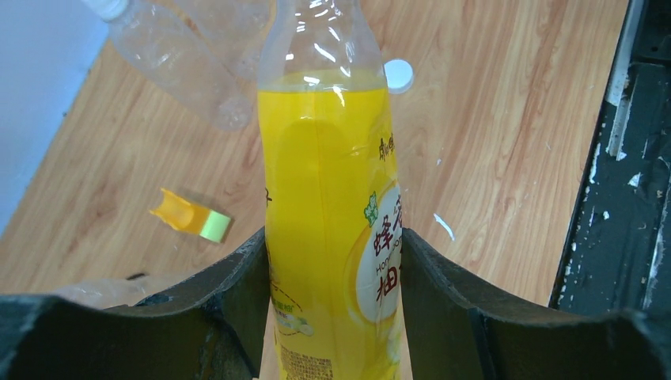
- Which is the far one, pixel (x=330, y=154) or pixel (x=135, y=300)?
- Pixel (x=135, y=300)
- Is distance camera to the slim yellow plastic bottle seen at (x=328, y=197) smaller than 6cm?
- Nope
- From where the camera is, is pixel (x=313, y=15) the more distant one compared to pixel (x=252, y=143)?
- Nope
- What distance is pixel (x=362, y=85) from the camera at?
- 9.6cm
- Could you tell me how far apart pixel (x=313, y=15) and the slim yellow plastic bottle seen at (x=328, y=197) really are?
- 5.1cm
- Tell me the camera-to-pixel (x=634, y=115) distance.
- 33.8cm
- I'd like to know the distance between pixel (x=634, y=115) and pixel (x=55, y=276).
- 72.0cm
